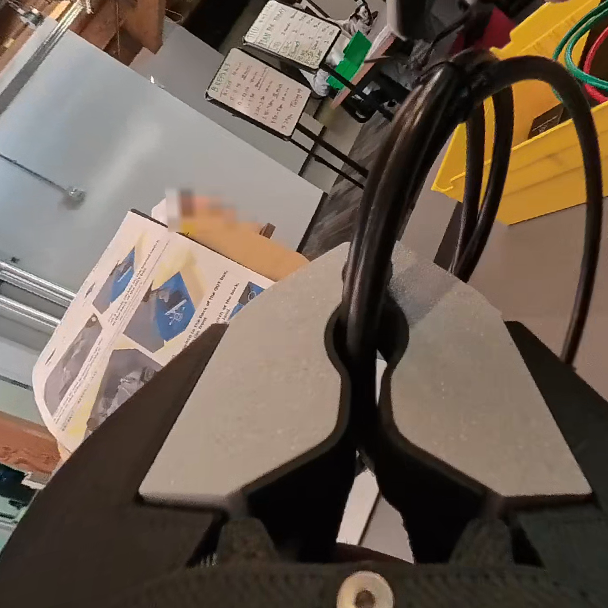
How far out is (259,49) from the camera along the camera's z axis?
1789 mm

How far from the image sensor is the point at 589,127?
12.8 cm

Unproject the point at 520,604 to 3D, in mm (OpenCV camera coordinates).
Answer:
(23, 32, 48)

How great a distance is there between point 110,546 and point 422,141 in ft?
0.26

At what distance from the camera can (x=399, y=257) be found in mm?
112

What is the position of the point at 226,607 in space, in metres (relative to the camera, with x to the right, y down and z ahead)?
(-0.007, 0.032, 0.052)

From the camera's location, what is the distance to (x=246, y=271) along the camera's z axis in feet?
1.78

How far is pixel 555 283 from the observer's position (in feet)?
1.29

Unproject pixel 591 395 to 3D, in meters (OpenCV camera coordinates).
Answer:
(0.049, 0.015, 0.072)

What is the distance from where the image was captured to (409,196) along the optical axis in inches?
3.23

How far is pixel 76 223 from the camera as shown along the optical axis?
4436mm

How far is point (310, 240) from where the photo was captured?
4.97 meters

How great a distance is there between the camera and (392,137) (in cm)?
8.3
